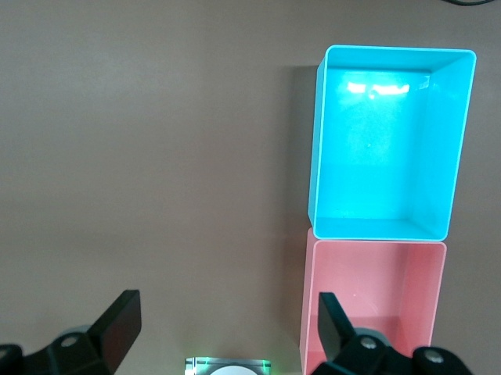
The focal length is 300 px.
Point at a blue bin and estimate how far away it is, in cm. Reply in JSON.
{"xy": [392, 105], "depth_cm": 58.2}
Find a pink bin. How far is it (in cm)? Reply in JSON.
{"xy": [385, 281], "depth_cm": 65.3}
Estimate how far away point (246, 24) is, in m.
0.551
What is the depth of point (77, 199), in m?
0.610
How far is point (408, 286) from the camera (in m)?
0.643
